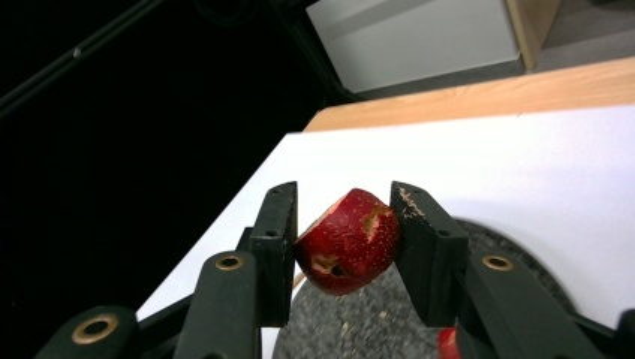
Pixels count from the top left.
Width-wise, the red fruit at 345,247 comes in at 2.9 cm.
